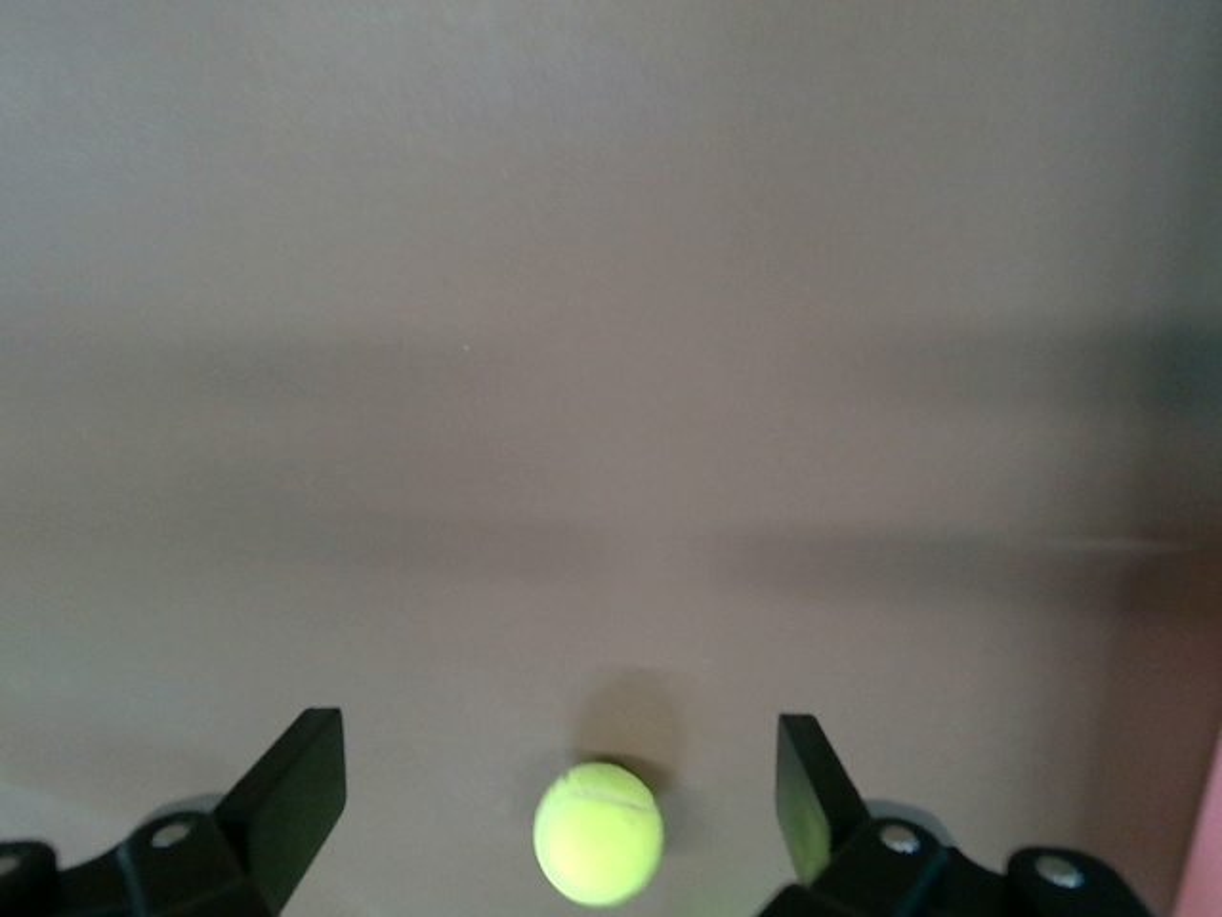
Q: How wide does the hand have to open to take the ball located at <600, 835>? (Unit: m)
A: 0.070 metres
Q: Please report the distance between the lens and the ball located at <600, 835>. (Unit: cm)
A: 36.8 centimetres
